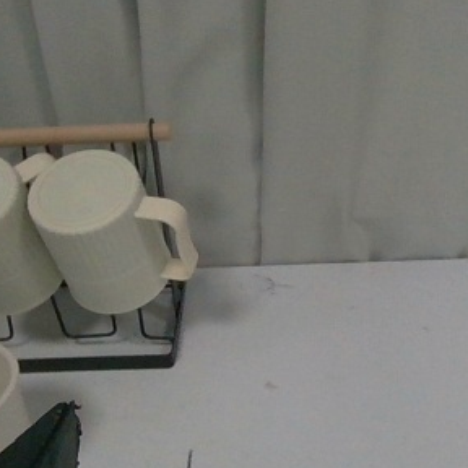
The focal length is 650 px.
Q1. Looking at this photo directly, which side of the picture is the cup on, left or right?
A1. Left

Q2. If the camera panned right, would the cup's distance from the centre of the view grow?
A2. Yes

